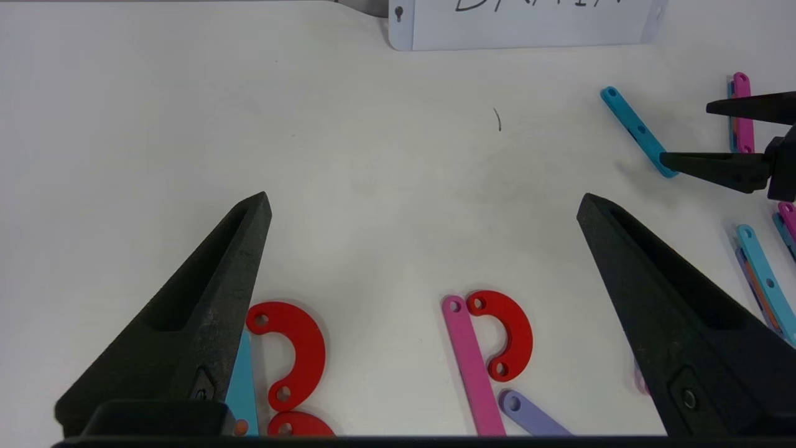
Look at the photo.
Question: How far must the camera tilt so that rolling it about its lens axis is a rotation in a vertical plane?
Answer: Roughly 65 deg

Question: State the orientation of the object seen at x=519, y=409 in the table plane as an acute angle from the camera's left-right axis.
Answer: Roughly 35 deg

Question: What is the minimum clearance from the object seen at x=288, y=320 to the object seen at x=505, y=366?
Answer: Roughly 11.3 cm

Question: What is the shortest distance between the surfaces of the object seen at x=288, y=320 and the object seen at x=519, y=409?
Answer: Roughly 12.8 cm

